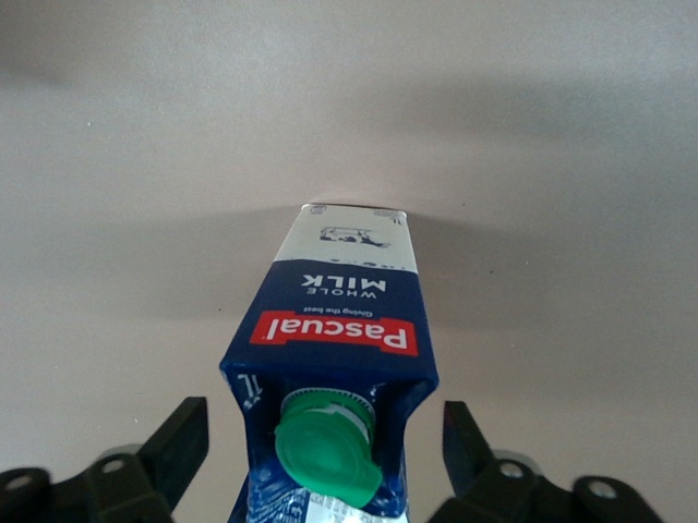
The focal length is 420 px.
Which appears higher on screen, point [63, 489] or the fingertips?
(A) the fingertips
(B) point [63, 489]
(A) the fingertips
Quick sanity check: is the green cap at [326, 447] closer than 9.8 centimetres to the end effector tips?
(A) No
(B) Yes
(B) Yes
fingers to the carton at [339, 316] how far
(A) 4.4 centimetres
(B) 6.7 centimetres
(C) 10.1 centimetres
(A) 4.4 centimetres
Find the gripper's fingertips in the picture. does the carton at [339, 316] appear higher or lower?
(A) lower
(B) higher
(B) higher
